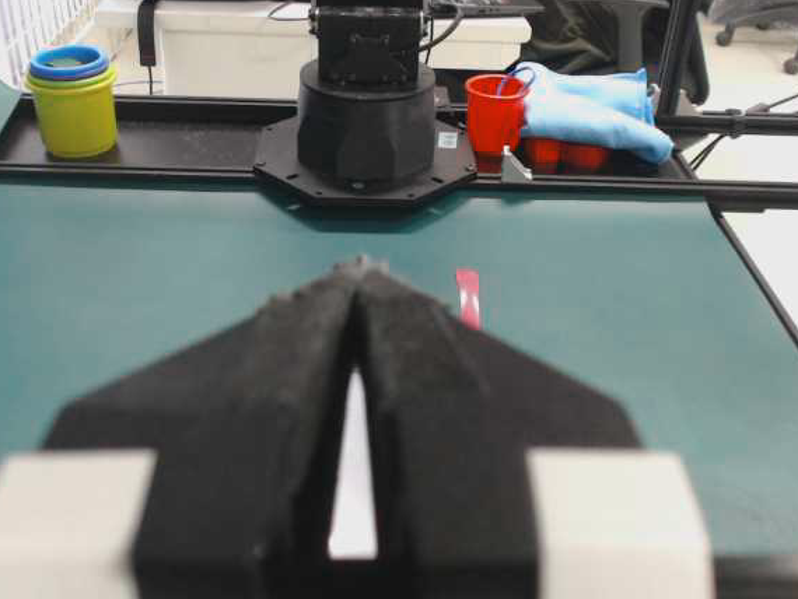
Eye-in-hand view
Prompt: Let's figure out how wide the red plastic cup at pixel 496,115 is.
a: 10.8 cm
b: 5.4 cm
c: 21.6 cm
Response: b

Prompt: How far are the pale blue cloth at pixel 592,108 and the red plastic cup at pixel 496,115 from each other?
a: 9.3 cm
b: 18.9 cm
Response: a

